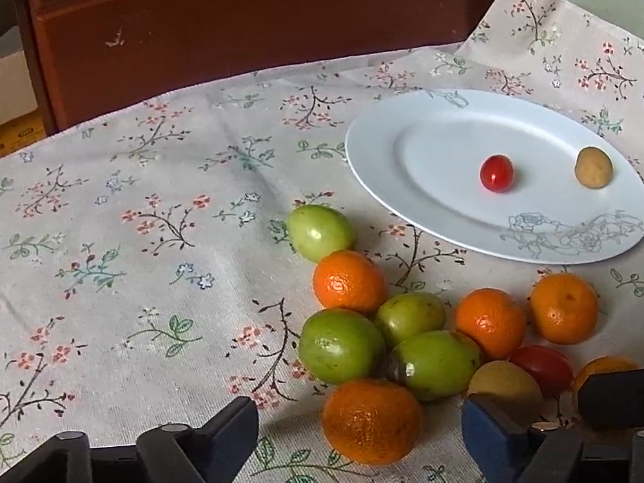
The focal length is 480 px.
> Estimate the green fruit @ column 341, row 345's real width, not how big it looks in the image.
3.2 centimeters
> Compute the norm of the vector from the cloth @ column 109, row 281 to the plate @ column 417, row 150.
20.7 centimeters
